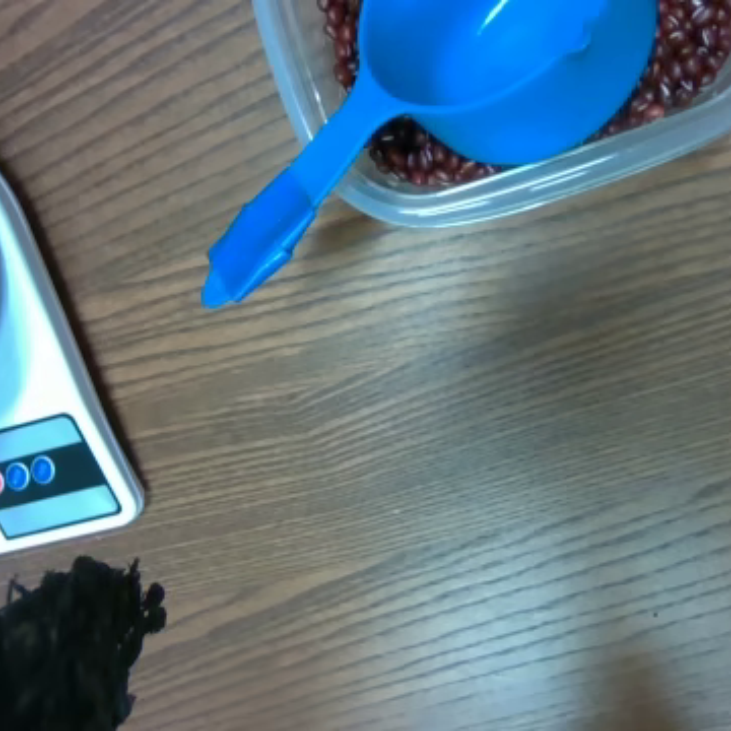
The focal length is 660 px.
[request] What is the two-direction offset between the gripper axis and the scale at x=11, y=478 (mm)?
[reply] 216 left, 108 down
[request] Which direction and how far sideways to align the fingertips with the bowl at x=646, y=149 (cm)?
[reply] 5.6 right
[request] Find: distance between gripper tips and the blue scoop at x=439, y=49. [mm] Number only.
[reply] 173
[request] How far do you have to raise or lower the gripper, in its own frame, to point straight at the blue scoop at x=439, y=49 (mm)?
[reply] 75 up
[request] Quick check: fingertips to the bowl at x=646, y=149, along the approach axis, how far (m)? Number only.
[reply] 0.140
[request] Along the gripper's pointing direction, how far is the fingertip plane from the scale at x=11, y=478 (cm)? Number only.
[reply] 18.6
